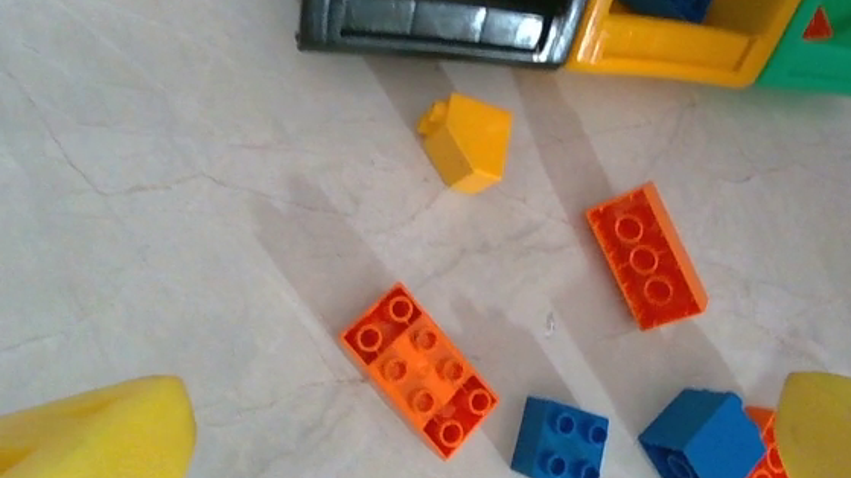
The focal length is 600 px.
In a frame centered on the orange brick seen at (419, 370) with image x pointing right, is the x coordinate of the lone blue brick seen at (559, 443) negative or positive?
positive

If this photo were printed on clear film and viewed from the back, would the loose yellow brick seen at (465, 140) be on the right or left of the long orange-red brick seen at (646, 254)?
right

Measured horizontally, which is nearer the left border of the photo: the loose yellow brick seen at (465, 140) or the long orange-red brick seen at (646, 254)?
the loose yellow brick

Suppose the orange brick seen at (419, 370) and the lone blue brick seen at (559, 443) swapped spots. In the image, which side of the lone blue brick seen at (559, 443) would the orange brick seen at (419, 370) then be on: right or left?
right

